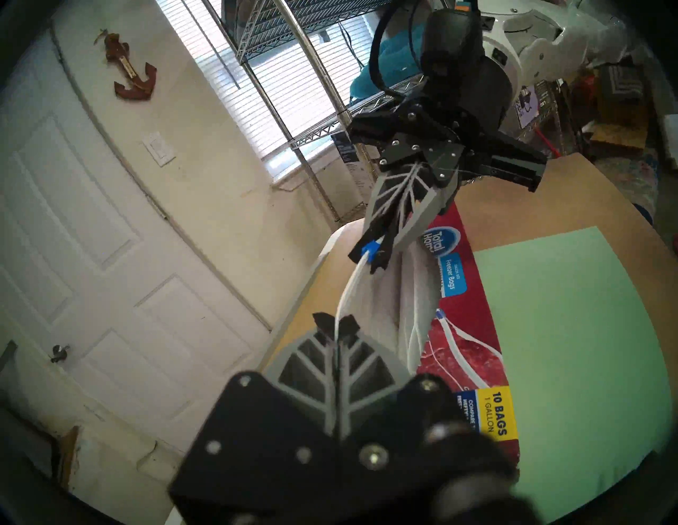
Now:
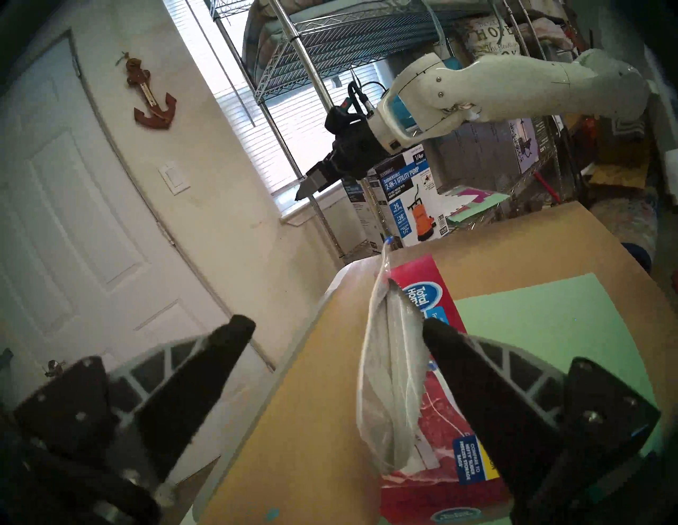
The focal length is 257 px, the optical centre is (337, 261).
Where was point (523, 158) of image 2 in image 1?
[523, 113]
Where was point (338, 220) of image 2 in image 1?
[332, 182]
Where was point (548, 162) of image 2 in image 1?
[548, 118]
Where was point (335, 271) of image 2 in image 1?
[329, 234]
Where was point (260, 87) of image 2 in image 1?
[242, 46]
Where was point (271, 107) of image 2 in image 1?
[256, 67]
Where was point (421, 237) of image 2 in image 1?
hidden
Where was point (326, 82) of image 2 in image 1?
[313, 37]
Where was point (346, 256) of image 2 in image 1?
[342, 219]
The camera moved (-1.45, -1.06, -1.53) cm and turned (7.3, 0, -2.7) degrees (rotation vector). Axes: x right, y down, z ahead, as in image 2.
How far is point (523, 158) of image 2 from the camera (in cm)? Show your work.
In image 1: (523, 113)
Lens distortion: too large to triangulate
Estimated depth ≈ 105.2 cm
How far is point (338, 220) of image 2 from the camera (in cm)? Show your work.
In image 1: (332, 182)
Lens distortion: small
With the camera's turn undone = (332, 182) rotated by (-7.3, 0, 2.7) degrees = (335, 217)
Shift in x = 335 - 338 = -3 px, too small to triangulate
Estimated depth ≈ 119.3 cm
